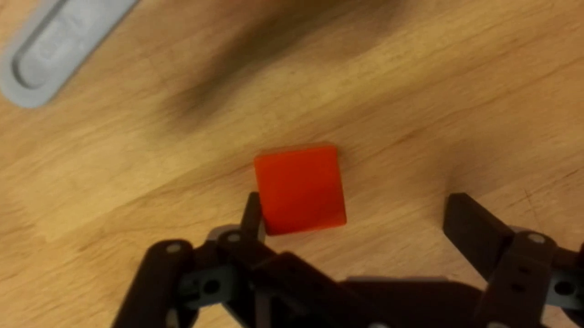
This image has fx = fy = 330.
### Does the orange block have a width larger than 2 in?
No

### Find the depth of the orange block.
5.1 in

